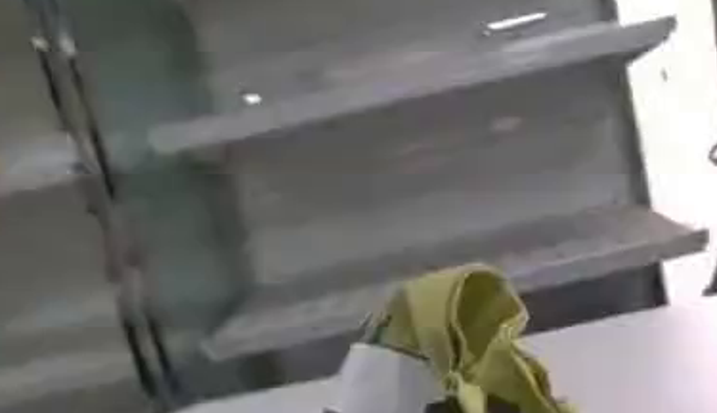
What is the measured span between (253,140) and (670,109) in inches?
36.92

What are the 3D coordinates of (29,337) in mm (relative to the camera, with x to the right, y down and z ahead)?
(-732, 298, 1492)

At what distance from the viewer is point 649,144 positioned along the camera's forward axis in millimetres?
1368

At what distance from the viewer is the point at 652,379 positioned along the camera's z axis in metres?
0.441

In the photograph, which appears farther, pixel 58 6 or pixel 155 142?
pixel 155 142

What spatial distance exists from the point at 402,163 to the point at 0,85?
90.1 centimetres

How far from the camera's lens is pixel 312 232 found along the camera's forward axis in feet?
4.745

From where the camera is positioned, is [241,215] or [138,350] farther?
[241,215]

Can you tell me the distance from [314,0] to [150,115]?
0.462 meters

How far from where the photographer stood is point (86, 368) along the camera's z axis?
114.6 cm

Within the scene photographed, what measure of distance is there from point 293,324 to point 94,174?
0.392 metres

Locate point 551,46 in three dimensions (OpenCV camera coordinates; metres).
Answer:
(0.316, -0.259, 1.019)

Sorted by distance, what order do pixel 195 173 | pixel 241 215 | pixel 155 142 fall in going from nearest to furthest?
pixel 155 142 → pixel 195 173 → pixel 241 215

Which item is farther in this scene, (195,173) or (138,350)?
(195,173)

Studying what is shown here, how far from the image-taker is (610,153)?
1.365 m

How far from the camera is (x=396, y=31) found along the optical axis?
1.416 metres

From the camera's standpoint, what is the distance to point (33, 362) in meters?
1.282

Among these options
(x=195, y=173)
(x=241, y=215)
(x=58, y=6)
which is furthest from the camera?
(x=241, y=215)

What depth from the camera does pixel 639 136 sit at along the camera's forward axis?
135.3 cm

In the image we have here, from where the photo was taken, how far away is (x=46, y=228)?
4.963 feet

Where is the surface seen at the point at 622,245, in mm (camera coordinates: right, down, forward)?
(461, 67, 1053)

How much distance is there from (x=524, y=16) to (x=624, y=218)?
50.0cm

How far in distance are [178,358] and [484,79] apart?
677 millimetres
